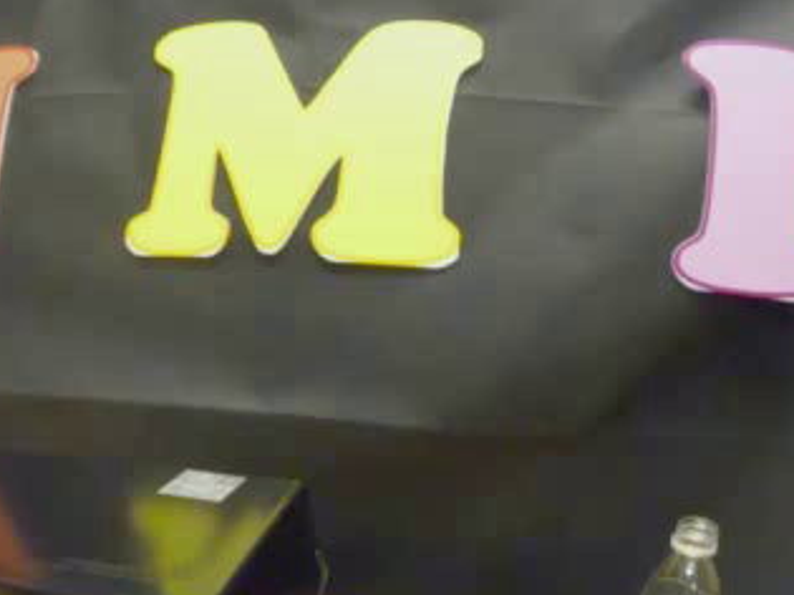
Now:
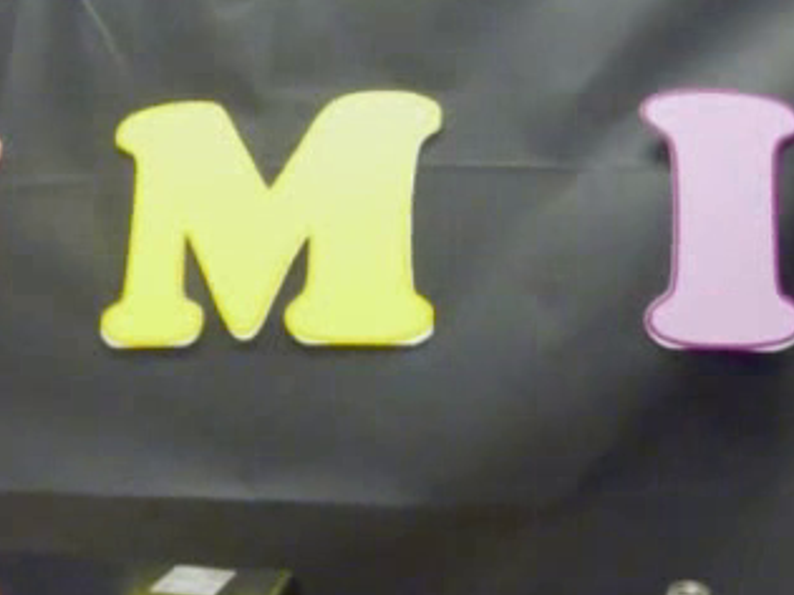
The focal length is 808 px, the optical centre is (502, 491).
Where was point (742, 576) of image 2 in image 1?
[747, 526]
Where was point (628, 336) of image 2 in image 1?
[655, 276]
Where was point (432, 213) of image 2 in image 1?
[466, 141]
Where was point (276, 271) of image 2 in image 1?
[305, 188]
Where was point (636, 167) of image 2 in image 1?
[675, 112]
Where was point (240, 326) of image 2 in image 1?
[266, 240]
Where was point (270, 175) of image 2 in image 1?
[307, 95]
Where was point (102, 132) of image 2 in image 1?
[140, 47]
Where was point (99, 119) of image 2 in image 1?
[139, 35]
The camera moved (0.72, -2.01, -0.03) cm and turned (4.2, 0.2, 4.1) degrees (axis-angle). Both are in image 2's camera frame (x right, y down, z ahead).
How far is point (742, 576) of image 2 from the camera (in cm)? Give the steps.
In image 1: (747, 526)
Lens distortion: too large to triangulate
Depth by eye ≈ 81.7 cm
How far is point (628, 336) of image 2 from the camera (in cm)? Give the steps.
In image 1: (655, 276)
Lens distortion: too large to triangulate
Depth by eye ≈ 75.9 cm
